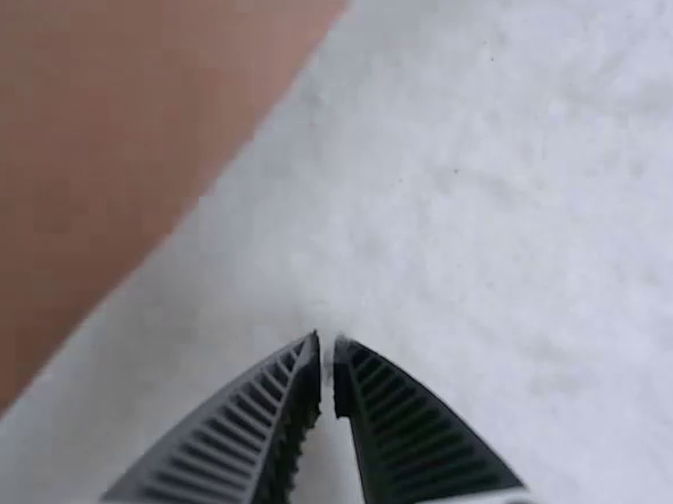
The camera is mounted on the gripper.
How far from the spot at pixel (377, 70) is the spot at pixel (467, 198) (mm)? The spot at pixel (377, 70) lies at a distance from the spot at pixel (467, 198) of about 53 mm.
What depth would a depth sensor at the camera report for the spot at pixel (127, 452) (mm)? The spot at pixel (127, 452) lies at roughly 163 mm from the camera.
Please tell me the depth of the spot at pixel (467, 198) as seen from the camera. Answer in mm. From where the picture was taken, the spot at pixel (467, 198) is about 162 mm away.
